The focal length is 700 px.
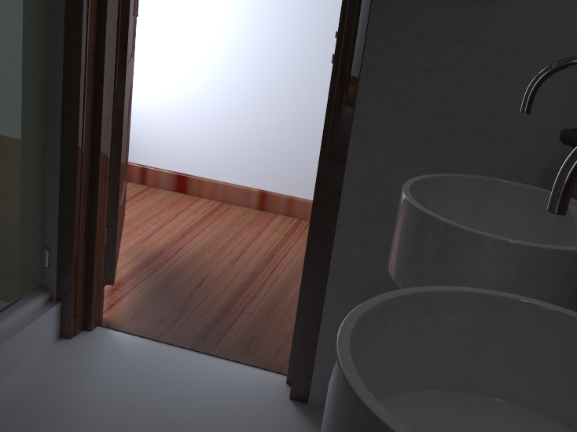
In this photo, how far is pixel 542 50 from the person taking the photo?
167cm

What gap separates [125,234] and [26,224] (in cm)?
109

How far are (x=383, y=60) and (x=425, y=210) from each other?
662 millimetres

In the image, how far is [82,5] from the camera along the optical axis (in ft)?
6.40

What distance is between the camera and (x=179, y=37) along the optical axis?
3.57 meters

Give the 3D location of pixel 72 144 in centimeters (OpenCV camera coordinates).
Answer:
(-65, -22, 209)

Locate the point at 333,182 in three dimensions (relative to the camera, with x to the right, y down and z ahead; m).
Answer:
(0.12, -0.09, 1.91)

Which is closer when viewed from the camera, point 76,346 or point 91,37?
point 91,37

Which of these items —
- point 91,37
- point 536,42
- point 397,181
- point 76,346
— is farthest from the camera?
point 76,346

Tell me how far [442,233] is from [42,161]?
136 cm

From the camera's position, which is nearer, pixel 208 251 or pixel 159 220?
pixel 208 251

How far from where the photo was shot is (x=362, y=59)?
5.86 feet

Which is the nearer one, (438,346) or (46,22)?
(438,346)

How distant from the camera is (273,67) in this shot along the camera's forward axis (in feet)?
11.4

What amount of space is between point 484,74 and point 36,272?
147 centimetres

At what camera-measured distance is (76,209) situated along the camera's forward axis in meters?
2.16

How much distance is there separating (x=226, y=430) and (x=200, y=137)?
79.6 inches

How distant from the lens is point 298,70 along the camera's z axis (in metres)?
3.45

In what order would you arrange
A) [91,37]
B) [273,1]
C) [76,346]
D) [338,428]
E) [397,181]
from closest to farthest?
[338,428], [397,181], [91,37], [76,346], [273,1]

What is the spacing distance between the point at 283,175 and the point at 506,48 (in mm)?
2042

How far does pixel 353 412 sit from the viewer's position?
682 millimetres

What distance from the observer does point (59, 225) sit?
7.19ft

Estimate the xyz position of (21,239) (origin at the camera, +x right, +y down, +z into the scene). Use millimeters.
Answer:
(-793, 68, 2085)
